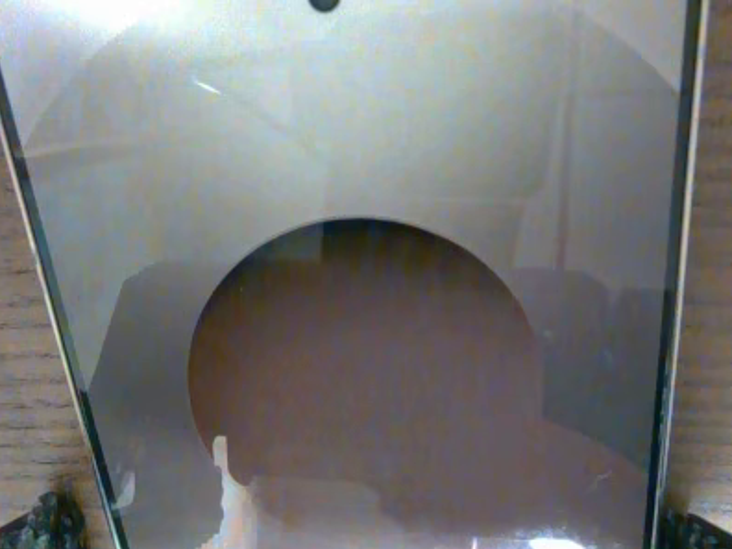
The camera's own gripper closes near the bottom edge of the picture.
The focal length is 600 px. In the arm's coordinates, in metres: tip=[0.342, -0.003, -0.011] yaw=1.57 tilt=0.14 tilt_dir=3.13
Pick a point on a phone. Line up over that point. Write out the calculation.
Phone: pixel (357, 187)
Where the gripper would land: (374, 545)
Error right in the picture ≈ -0.003 m
Error up in the picture ≈ 0.056 m
Picture right, in the arm's axes = (cos(yaw), sin(yaw)) = (cos(1.57), sin(1.57)) = (0.001, 1.000)
Picture up, in the arm's axes = (-sin(yaw), cos(yaw)) = (-1.000, 0.001)
Move = error right × picture right + error up × picture up = -0.003 × (0.001, 1.000) + 0.056 × (-1.000, 0.001) = (-0.056, -0.003) m
Target = tip + move = (0.342, -0.003) + (-0.056, -0.003) = (0.286, -0.006) m
Distance to move = √((-0.056)² + (-0.003)²) = 0.056 m
Lined up already (within 0.02 m)? 0.056 ≥ 0.02, so no
